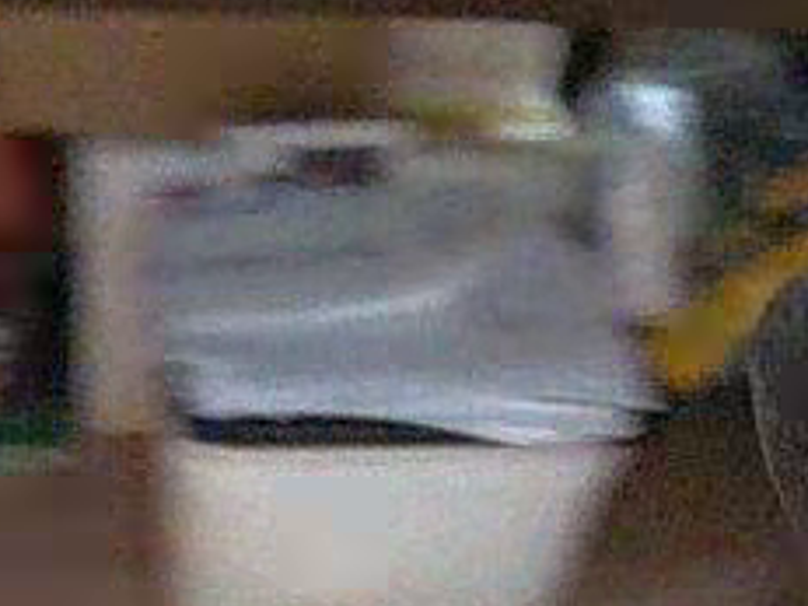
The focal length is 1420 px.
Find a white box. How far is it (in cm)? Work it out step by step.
Position in the image: (459, 537)
Endpoints: (166, 531), (586, 547)
Size in pixels = sqrt((586 - 166)^2 + (547 - 531)^2) = 420 px
Real size ≈ 30.0 cm
Depth = focal length * real size / size in pixels = 1420 * 30.0 / 420 = 101.4 cm
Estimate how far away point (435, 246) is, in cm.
100.9
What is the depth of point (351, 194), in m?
1.052
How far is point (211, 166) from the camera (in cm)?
104.1
